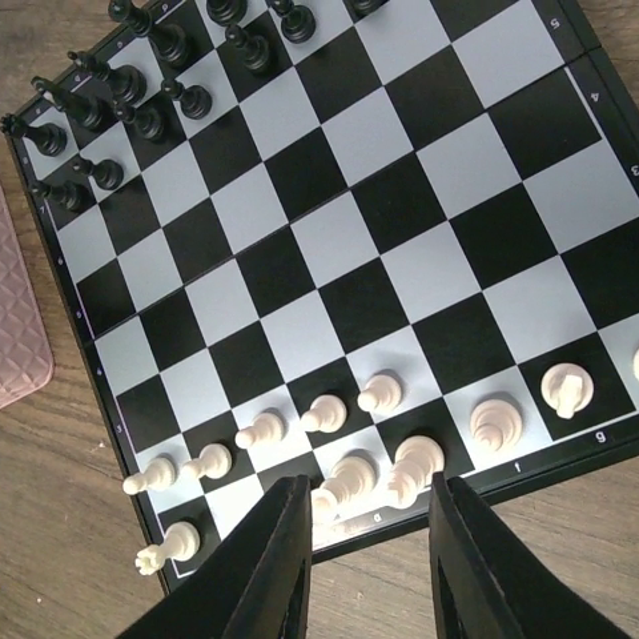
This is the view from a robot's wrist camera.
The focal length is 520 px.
Need to align with the board at [441, 203]: what's my horizontal and vertical correction?
Answer: 29 mm to the right, 25 mm up.
Would you say the pink tin at [4, 353] is less than 630 mm from the gripper's fingertips? Answer yes or no.
Answer: Yes.
how far forward along the tool axis is the board at [441, 203] relative to the finger tips
Answer: 139 mm.
